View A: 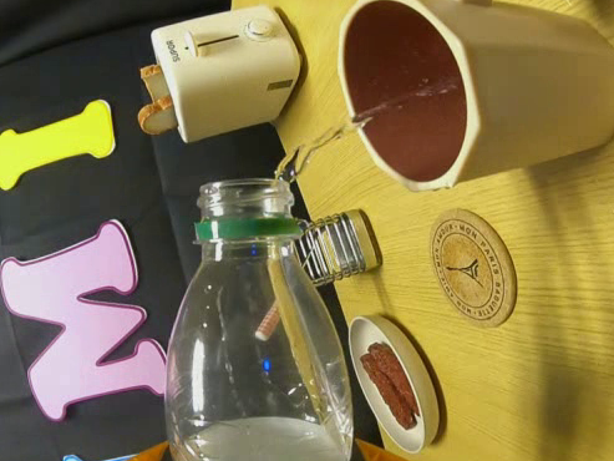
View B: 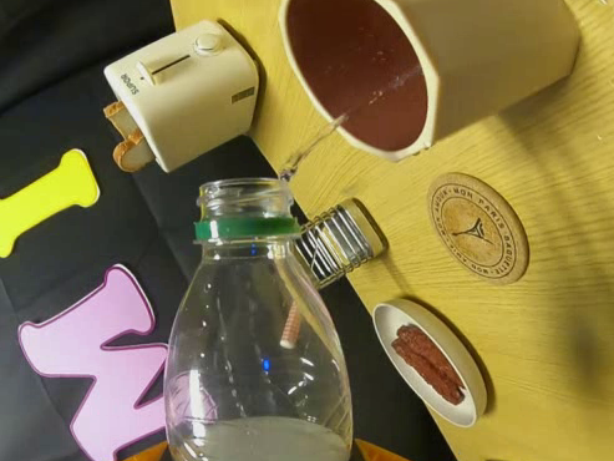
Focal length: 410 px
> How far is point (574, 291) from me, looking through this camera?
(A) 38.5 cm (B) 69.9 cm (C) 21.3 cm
C
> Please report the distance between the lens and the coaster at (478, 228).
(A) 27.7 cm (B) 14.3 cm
A
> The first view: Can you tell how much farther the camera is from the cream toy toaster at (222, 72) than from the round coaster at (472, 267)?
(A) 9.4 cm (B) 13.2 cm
B
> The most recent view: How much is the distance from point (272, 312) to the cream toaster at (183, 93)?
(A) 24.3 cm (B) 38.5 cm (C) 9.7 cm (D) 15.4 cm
B
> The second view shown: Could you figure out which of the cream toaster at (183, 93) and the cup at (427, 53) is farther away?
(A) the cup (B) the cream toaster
B
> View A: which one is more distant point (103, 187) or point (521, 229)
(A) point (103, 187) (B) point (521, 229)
A
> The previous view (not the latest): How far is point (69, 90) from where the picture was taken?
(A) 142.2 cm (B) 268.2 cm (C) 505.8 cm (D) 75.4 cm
D
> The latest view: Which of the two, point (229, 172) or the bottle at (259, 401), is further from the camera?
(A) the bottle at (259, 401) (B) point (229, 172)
B
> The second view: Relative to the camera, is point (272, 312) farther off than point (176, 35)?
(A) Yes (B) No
B
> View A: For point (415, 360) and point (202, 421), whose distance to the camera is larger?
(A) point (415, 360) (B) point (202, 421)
A
